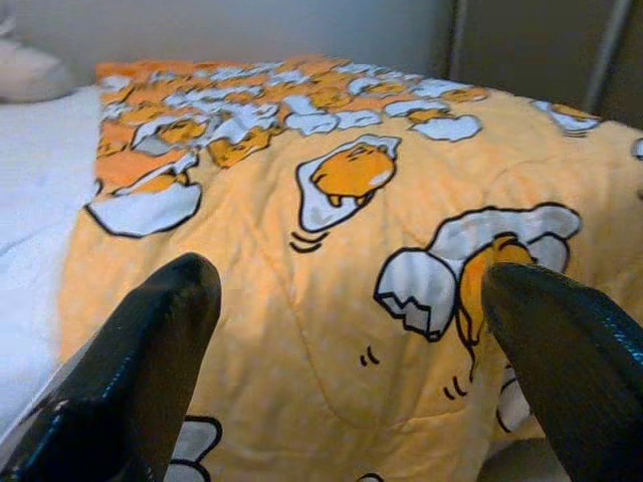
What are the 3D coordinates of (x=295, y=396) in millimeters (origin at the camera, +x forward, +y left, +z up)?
(388, 24, -149)

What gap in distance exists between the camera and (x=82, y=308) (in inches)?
14.11

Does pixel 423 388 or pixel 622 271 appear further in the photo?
pixel 622 271

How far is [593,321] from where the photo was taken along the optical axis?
0.068 metres

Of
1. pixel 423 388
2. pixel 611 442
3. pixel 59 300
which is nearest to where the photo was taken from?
pixel 611 442

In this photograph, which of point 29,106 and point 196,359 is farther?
point 29,106

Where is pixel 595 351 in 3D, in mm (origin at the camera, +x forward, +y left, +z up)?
(65, -44, -18)

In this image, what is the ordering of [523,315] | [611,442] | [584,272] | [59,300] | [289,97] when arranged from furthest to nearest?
[289,97], [584,272], [59,300], [523,315], [611,442]

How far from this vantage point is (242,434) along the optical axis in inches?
14.65

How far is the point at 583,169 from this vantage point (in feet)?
1.861

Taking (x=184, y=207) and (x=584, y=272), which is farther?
(x=584, y=272)

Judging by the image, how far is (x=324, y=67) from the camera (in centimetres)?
117.9

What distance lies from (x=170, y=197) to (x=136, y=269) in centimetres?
12.3

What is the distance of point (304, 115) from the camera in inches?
30.86

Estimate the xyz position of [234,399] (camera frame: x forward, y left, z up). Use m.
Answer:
(0.365, 0.077, -0.143)

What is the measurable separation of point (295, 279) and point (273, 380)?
0.095m

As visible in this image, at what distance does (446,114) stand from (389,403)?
0.522 metres

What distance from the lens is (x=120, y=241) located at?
40.9 cm

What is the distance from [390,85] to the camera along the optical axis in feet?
3.147

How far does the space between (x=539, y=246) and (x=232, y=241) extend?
1.196 feet

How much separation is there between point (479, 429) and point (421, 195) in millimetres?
269

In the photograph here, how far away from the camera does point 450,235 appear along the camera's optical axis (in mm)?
461

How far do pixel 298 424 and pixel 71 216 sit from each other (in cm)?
38.3
